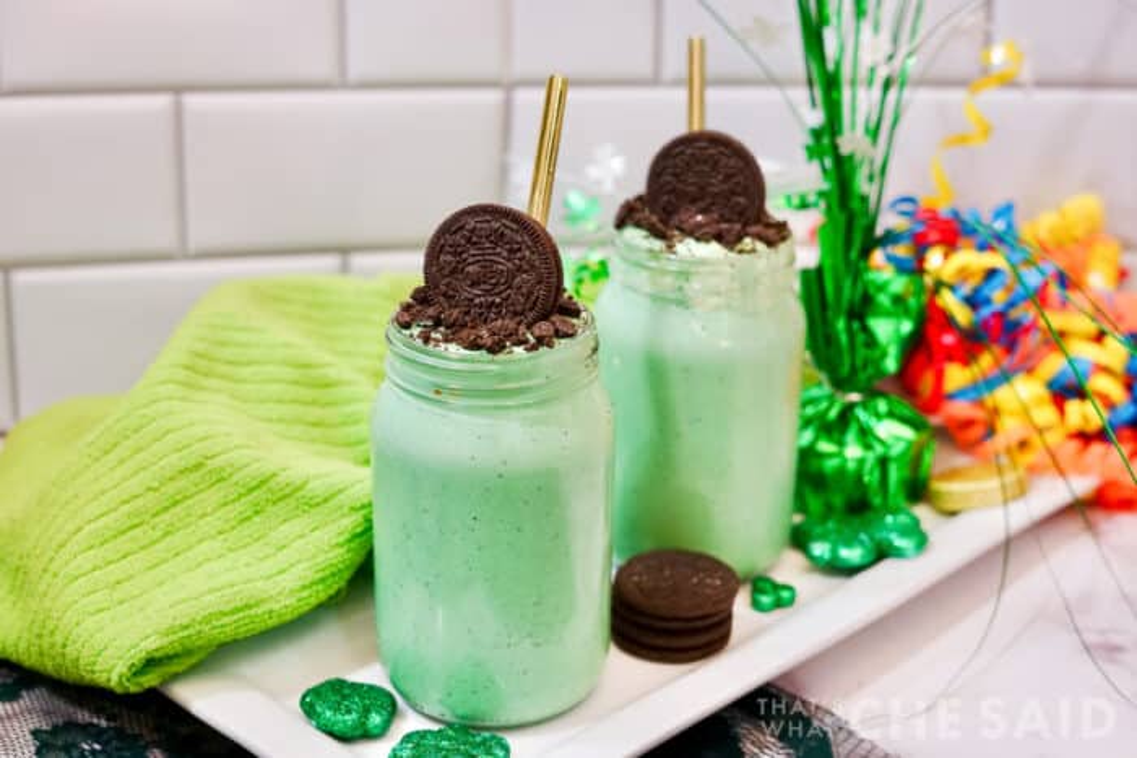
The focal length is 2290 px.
The camera is separated from the gold straw at (548, 148) by 29.2 inches.
The range from the camera to the glass mason jar with milkshake at (494, 473) is 28.3 inches.
Seen from the camera, the yellow curled ribbon at (972, 112) lies at a depth of 39.2 inches.
Relative to the camera, the spot at pixel (858, 380) sits at a depth of 35.6 inches.
